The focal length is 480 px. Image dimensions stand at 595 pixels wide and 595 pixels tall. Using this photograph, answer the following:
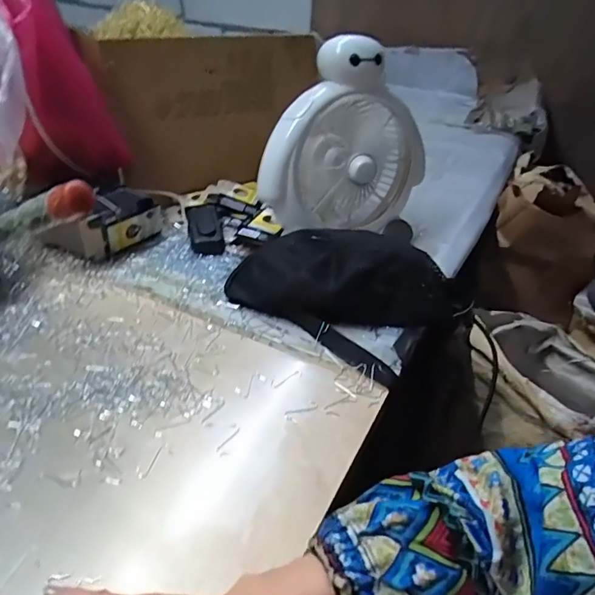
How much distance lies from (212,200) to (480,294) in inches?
22.06

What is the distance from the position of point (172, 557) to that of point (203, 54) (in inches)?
26.10

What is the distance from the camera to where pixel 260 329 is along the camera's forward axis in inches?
21.60

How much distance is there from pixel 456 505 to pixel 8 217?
427 millimetres

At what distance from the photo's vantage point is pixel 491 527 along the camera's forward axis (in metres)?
0.29

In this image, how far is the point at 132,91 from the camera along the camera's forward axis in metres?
0.70

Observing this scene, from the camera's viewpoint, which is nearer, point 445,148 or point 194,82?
point 194,82

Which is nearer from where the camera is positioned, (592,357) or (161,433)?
(161,433)

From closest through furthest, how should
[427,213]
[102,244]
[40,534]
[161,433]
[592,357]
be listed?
[40,534] < [161,433] < [102,244] < [592,357] < [427,213]

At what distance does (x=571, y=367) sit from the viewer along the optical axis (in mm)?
842

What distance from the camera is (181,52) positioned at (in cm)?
68.1

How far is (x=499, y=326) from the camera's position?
82.3 centimetres

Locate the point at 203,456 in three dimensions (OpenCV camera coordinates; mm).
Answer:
(-83, 140, 424)

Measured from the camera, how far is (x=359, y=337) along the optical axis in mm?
542

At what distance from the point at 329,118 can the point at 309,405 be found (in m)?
0.42

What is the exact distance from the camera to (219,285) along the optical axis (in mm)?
630

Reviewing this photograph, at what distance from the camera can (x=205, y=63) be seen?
728 mm

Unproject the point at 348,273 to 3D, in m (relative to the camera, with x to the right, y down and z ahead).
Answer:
(0.056, -0.026, 0.527)

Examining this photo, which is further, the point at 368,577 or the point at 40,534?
the point at 40,534

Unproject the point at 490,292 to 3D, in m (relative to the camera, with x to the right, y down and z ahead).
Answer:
(0.388, -0.009, 0.969)

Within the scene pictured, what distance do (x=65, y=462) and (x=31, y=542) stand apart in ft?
0.22

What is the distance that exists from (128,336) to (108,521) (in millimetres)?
220

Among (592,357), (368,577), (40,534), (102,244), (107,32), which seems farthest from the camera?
(107,32)
